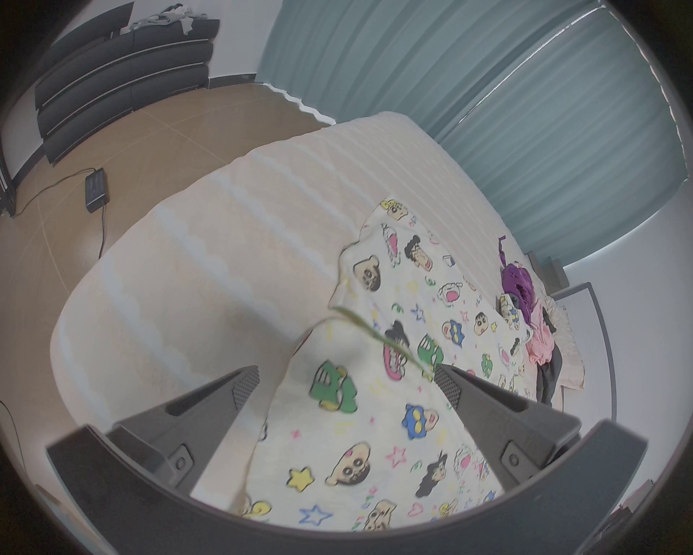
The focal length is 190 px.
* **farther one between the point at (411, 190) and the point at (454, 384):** The point at (411, 190).
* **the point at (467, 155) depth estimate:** 103.3 cm.
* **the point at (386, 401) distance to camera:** 16.0 cm.
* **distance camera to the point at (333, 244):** 21.6 cm.
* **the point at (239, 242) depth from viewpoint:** 16.0 cm.
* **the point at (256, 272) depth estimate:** 15.8 cm.
